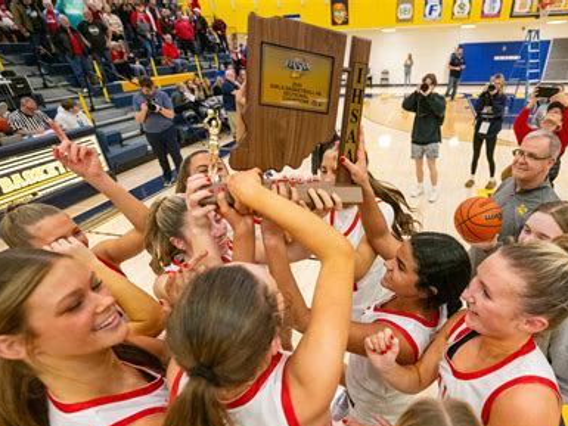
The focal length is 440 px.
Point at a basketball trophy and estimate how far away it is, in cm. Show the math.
Location: (300, 99)
Opposite edges: (295, 21), (304, 199)
Apparent size = sqrt((304 - 295)**2 + (199 - 21)**2) = 178 px
Actual size ~ 53.2 cm
Depth = focal length * actual size / apparent size = 440 * 53.2 / 178 = 131.5 cm
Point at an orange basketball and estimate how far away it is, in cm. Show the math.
Location: (478, 220)
Opposite edges: (455, 224), (502, 214)
Apparent size = sqrt((502 - 455)**2 + (224 - 214)**2) = 48 px
Actual size ~ 21.6 cm
Depth = focal length * actual size / apparent size = 440 * 21.6 / 48 = 198.0 cm
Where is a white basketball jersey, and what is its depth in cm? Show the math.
Location: (372, 381)
Opposite edges: (359, 420), (412, 314)
Apparent size = sqrt((412 - 359)**2 + (420 - 314)**2) = 119 px
Actual size ~ 45.3 cm
Depth = focal length * actual size / apparent size = 440 * 45.3 / 119 = 167.5 cm
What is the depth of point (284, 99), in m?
1.296
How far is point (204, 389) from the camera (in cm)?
96.4
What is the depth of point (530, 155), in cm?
227.3
